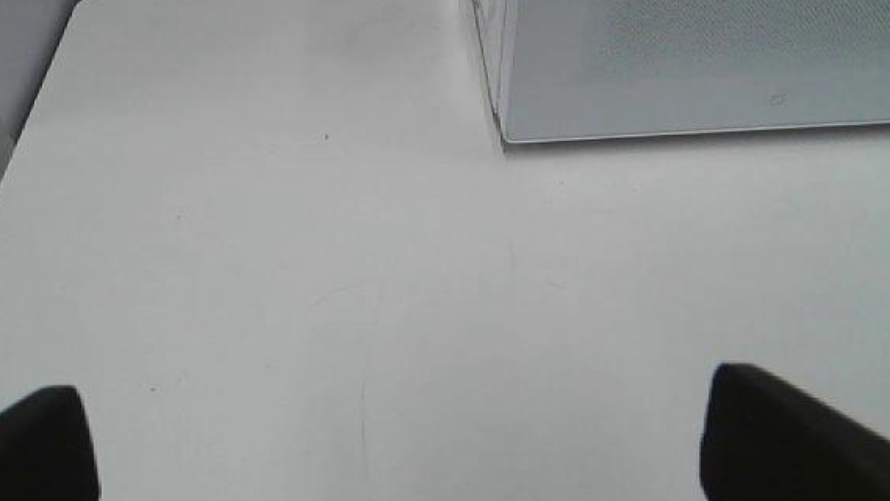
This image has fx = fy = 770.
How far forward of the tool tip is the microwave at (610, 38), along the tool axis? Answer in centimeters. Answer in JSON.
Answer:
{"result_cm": 38.2}
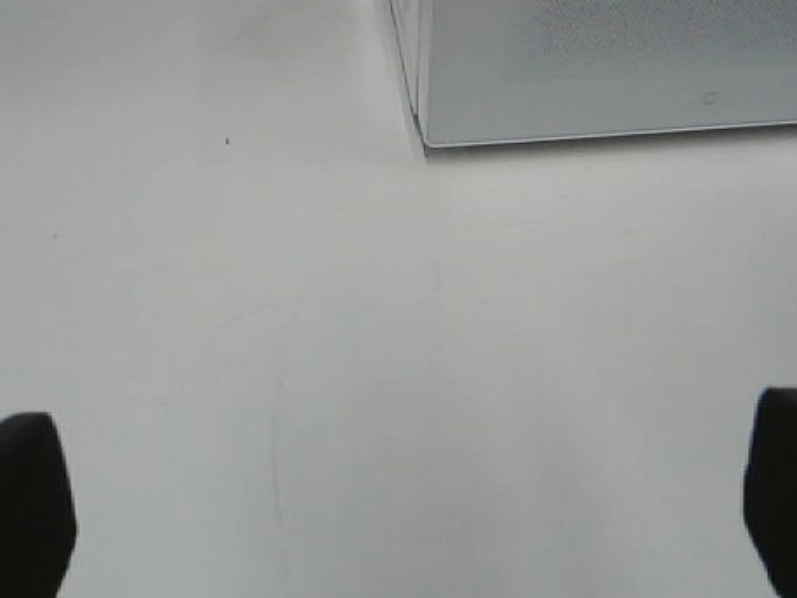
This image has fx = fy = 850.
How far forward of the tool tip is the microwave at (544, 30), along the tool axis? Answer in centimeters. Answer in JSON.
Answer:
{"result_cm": 38.5}
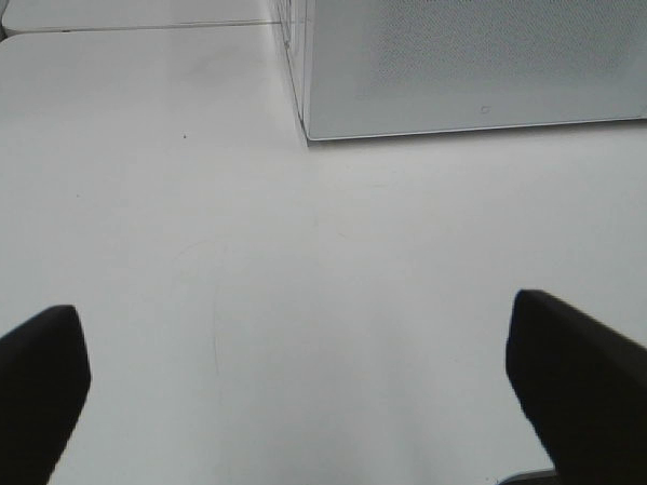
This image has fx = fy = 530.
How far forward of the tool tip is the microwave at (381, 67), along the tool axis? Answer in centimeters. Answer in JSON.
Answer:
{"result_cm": 39.2}
